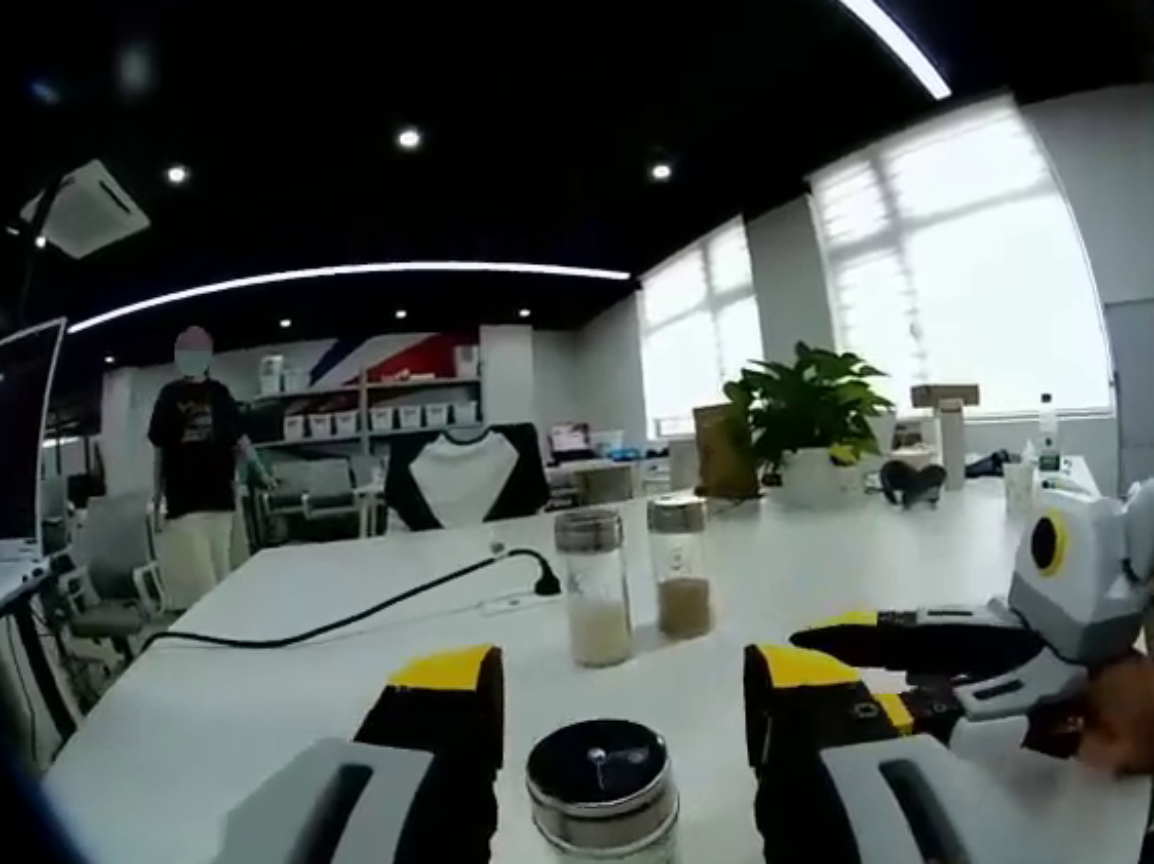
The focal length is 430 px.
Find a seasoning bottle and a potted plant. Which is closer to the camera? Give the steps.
Seasoning bottle: at (588, 536), depth: about 31.2 cm
Potted plant: at (808, 411), depth: about 87.5 cm
Compare the depths: 31.2 < 87.5
Answer: seasoning bottle
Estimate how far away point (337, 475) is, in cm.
371.3
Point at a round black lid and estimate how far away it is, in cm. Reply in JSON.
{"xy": [588, 762], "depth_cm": 10.2}
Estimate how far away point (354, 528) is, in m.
3.665
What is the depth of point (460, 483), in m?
1.132
